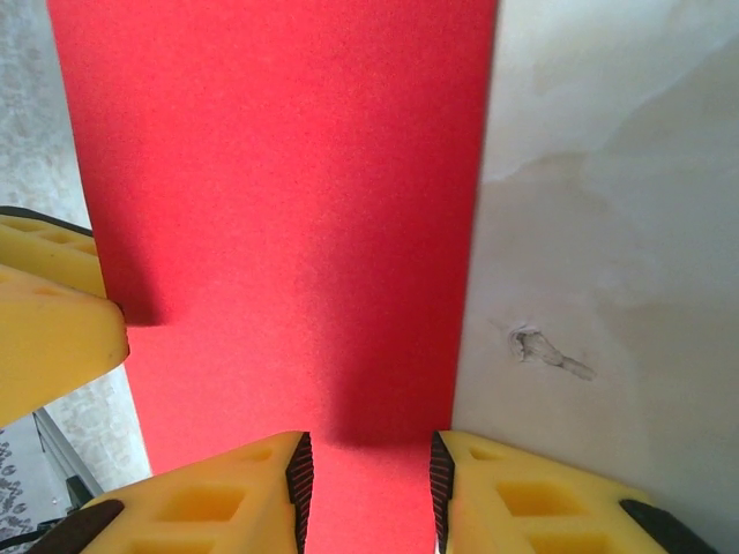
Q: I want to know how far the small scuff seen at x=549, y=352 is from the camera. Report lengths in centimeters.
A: 7.3 centimeters
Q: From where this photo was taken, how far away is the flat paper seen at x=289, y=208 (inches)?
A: 3.5 inches
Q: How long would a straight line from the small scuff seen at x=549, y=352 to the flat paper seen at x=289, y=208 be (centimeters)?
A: 5.4 centimeters
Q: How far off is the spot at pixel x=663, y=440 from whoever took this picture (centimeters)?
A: 6.4 centimeters
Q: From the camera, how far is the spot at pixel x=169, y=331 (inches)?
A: 4.5 inches
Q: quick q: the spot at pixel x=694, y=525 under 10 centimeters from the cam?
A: Yes
